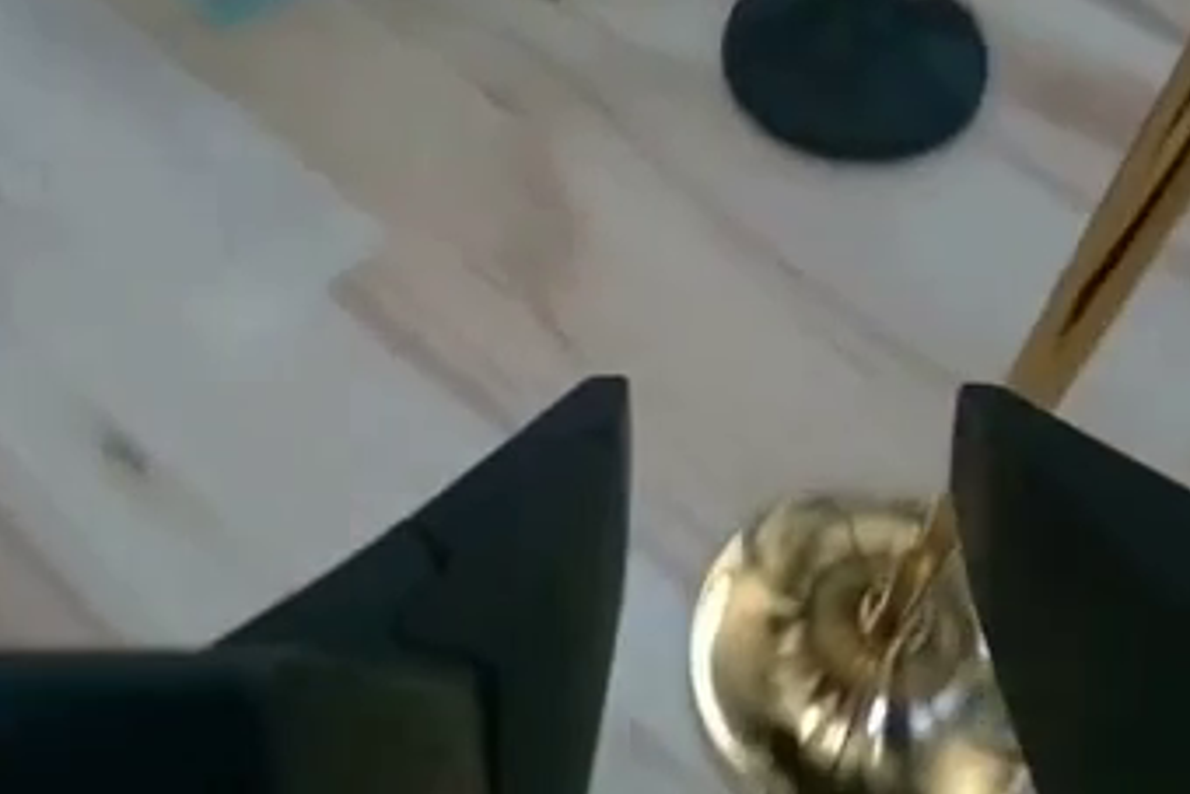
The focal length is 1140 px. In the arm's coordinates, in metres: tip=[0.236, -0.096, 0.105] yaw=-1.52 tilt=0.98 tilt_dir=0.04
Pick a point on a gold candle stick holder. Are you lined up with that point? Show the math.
Gold candle stick holder: at (845, 683)
Going straight down, the gripper lands at: (739, 716)
Offset right in the picture ≈ 0.018 m
Offset up in the picture ≈ 0.004 m
Picture right, in the arm's axes = (cos(yaw), sin(yaw)) = (cos(-1.52), sin(-1.52)) = (0.051, -0.999)
Picture up, in the arm's axes = (-sin(yaw), cos(yaw)) = (0.999, 0.051)
Move = offset right × picture right + offset up × picture up = 0.018 × (0.051, -0.999) + 0.004 × (0.999, 0.051) = (0.005, -0.018) m
New position = tip + move = (0.236, -0.096) + (0.005, -0.018) = (0.241, -0.114) m
Distance to move = √(0.005² + (-0.018)²) = 0.019 m
Lined up (within 0.02 m)? 0.019 < 0.02, so yes
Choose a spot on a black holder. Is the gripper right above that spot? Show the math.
Black holder: at (852, 40)
Going straight down, the gripper lands at: (739, 716)
Offset right in the picture ≈ 0.031 m
Offset up in the picture ≈ 0.157 m
Picture right, in the arm's axes = (cos(yaw), sin(yaw)) = (cos(-1.52), sin(-1.52)) = (0.051, -0.999)
Picture up, in the arm's axes = (-sin(yaw), cos(yaw)) = (0.999, 0.051)
Move = offset right × picture right + offset up × picture up = 0.031 × (0.051, -0.999) + 0.157 × (0.999, 0.051) = (0.158, -0.023) m
New position = tip + move = (0.236, -0.096) + (0.158, -0.023) = (0.394, -0.119) m
Distance to move = √(0.158² + (-0.023)²) = 0.160 m
Lined up (within 0.02 m)? 0.160 ≥ 0.02, so no
